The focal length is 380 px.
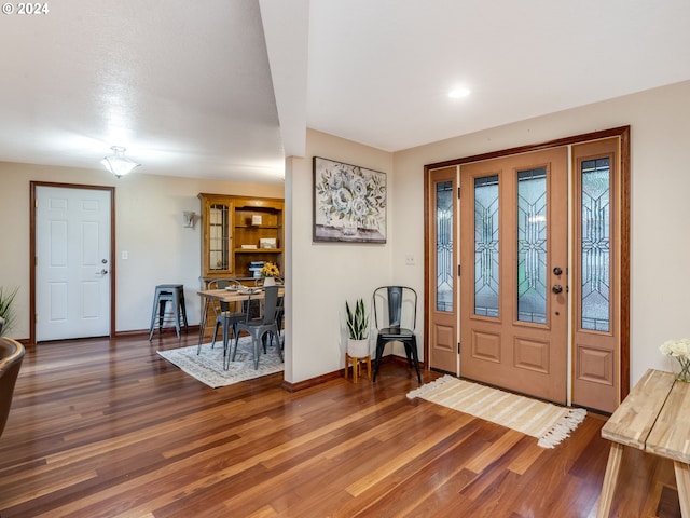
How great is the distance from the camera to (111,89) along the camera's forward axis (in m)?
2.63

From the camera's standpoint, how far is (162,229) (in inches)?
228

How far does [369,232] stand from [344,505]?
2.56m

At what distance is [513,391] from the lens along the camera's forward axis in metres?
3.31

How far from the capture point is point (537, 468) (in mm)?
2164

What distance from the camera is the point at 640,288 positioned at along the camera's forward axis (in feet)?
8.73

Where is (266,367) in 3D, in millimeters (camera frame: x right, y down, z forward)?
(-825, 1144, 4035)

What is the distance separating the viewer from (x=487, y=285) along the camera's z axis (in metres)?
3.49

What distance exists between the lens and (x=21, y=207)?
490cm

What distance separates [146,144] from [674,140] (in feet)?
15.0

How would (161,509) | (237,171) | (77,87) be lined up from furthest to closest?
(237,171) > (77,87) > (161,509)

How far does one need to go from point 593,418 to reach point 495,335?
0.93m

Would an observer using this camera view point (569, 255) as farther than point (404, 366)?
No

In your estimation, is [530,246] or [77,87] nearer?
[77,87]

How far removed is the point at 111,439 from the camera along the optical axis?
99.3 inches

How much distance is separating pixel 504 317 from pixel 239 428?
92.4 inches

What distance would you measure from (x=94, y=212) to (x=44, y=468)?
409cm

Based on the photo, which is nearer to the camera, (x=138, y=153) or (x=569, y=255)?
(x=569, y=255)

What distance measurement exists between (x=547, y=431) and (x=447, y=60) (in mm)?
2474

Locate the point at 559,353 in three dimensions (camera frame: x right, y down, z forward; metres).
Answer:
(1.71, 0.75, 3.05)

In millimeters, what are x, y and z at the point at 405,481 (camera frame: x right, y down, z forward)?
(327, 1194, 2051)

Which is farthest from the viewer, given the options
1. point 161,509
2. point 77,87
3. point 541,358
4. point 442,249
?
point 442,249

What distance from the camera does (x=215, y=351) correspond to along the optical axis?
469 cm
